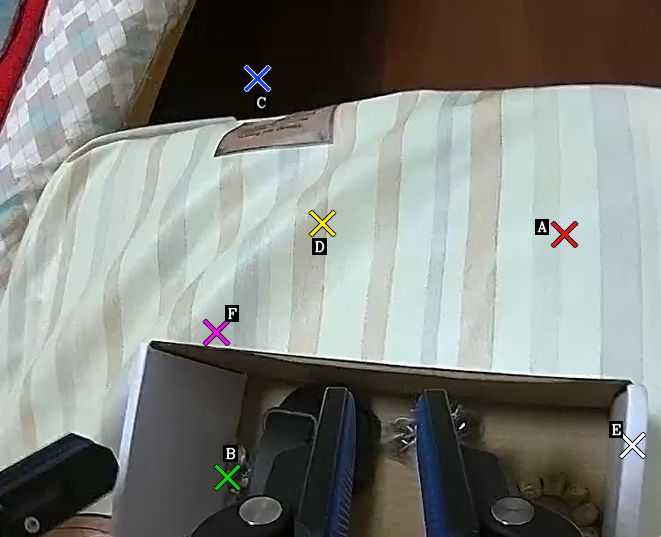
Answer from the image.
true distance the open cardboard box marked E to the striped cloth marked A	11.6 cm
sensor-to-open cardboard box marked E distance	12.0 cm
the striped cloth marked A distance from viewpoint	21.6 cm
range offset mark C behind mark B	78.6 cm
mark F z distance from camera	26.9 cm
